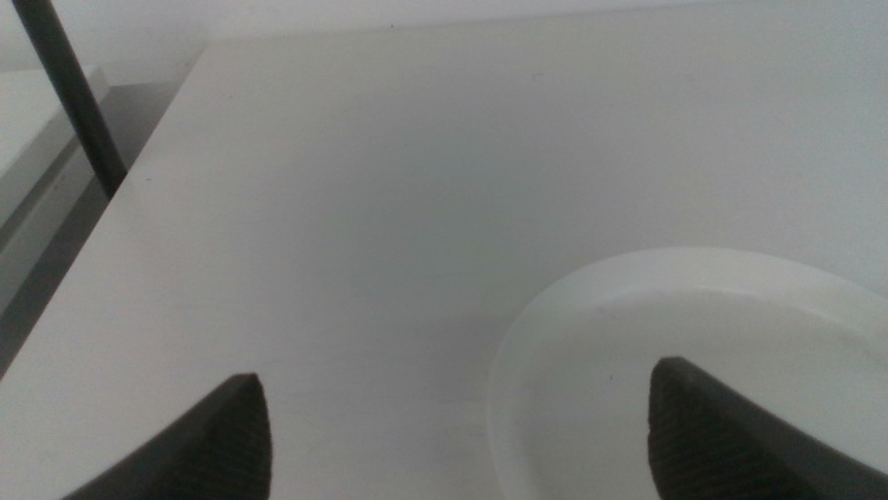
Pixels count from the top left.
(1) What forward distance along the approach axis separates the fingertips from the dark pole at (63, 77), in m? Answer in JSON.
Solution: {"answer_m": 0.278}
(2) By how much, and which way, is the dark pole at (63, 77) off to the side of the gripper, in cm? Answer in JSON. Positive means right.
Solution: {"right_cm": -22.4}
